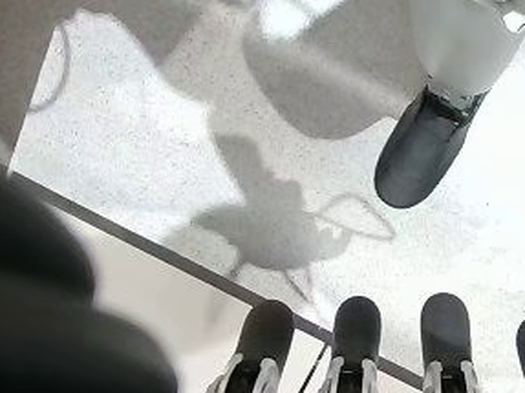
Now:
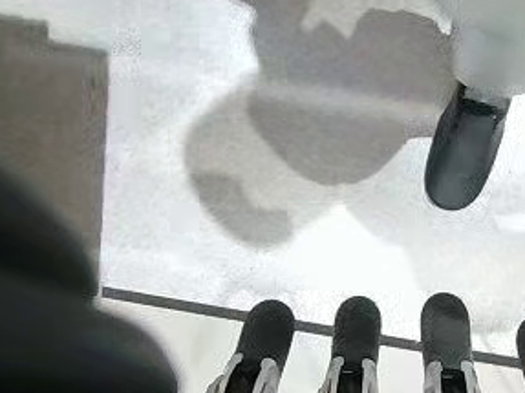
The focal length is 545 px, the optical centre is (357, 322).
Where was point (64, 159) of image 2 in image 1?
[10, 27]
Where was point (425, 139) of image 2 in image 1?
[385, 126]
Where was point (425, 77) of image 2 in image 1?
[397, 63]
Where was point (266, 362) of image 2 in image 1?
on the gripper
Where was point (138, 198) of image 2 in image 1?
[76, 91]
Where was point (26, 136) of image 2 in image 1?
out of view
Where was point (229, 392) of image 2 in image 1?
on the gripper
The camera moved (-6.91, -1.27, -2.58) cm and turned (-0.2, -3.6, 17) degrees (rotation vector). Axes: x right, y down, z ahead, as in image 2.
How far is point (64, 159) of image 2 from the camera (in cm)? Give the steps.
In image 1: (10, 27)
Lens distortion: small
With the camera's turn undone = (10, 27) rotated by (0.2, 3.6, -17) degrees = (-12, 142)
Parallax in x = -12 - 64 = -76 px
Pixels from centre = -12 - 357 = -369 px
Depth = (focal length * move right - pixels from centre * move ahead) / parallax = (545 * (-6.91) - (-369) * (-2.58)) / (-76) = (-3765.95 - 952.02) / (-76) = -4717.97 / (-76) = 62.1 cm
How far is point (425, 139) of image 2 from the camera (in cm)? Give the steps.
In image 1: (385, 126)
Lens distortion: small
With the camera's turn undone = (385, 126) rotated by (0.2, 3.6, -17) degrees = (360, 119)
Parallax in x = 360 - 425 = -65 px
Pixels from centre = 360 - 357 = 3 px
Depth = (focal length * move right - pixels from centre * move ahead) / parallax = (545 * (-6.91) - 3 * (-2.58)) / (-65) = (-3765.95 - (-7.74)) / (-65) = -3758.21 / (-65) = 57.8 cm
